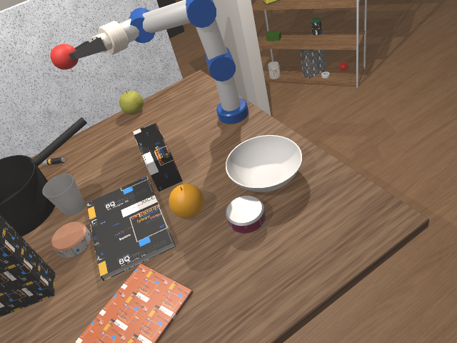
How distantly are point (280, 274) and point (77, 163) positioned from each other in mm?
717

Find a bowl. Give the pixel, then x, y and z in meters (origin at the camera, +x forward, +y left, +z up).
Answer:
[263, 163], at (0.989, -0.089, 0.021)

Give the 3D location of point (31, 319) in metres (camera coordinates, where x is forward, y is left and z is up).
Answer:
(0.810, 0.406, -0.303)

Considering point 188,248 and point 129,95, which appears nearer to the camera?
point 188,248

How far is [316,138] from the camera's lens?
7.713 feet

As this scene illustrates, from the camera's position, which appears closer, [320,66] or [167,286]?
[167,286]

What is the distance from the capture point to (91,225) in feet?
3.093

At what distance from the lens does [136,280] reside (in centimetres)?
81.1

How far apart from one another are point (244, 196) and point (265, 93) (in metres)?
1.460

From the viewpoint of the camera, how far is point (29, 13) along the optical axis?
4.155 ft

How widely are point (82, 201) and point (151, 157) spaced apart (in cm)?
22.6

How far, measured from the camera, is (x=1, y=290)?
78.4 cm

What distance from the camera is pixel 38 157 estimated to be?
1025mm

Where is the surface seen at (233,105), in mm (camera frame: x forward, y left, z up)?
(1121, -15, 188)

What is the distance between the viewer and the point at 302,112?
8.417 ft

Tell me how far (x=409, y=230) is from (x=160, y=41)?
117.8cm

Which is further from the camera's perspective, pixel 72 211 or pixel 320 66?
pixel 320 66

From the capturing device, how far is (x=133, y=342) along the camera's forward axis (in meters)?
0.715

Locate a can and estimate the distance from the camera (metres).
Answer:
[245, 214], 0.841 metres
